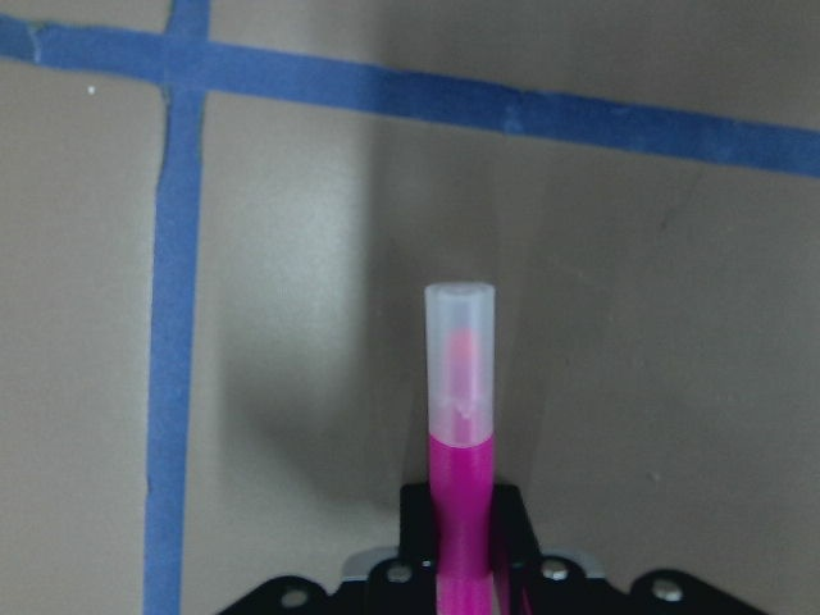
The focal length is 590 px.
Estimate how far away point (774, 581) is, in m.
0.164
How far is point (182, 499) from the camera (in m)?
0.155
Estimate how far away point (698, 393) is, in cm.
15.0
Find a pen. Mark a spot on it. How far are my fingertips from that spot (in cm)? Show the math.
Where the fingertips would meet: at (459, 522), depth: about 16.0 cm
Pen: at (459, 306), depth: about 13.6 cm
Ahead = object depth - fingertip depth = 13.6 - 16.0 = -2.4 cm
Right of the fingertips: about -0.2 cm
Down from the fingertips: about -5.8 cm
Straight-line distance = sqrt(ahead^2 + right^2 + down^2) = sqrt((-2.4)^2 + (-0.2)^2 + (-5.8)^2) = 6.3 cm
